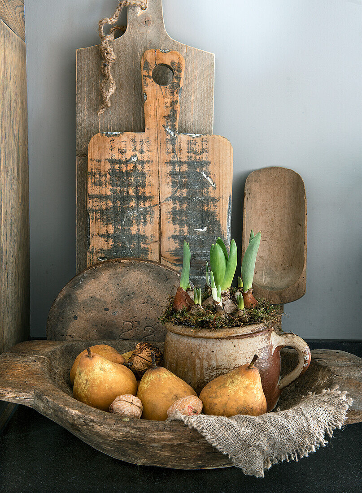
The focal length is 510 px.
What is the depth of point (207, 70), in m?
0.932
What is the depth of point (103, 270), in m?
0.766
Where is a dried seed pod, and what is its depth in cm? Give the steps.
Location: (143, 358)
Endpoints: (132, 370), (154, 347)
Size in pixels = √((154 - 132)² + (370 - 347)²) = 32 px
Physical size ≈ 4.1 cm
Distance from the camera = focal length × physical size / size in pixels = 510 × 4.1 / 32 = 65.3 cm
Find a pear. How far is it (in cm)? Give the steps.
Location: (160, 391)
Endpoints: (147, 419), (170, 371)
Size in pixels = √((170 - 147)² + (419 - 371)²) = 53 px
Physical size ≈ 5.6 cm
Distance from the camera = focal length × physical size / size in pixels = 510 × 5.6 / 53 = 53.9 cm
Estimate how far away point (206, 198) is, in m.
0.920
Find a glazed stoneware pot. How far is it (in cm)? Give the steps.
Location: (232, 354)
Endpoints: (164, 349), (310, 360)
Size in pixels = √((310 - 164)² + (360 - 349)²) = 146 px
Physical size ≈ 16.3 cm
Distance from the camera = focal length × physical size / size in pixels = 510 × 16.3 / 146 = 56.9 cm
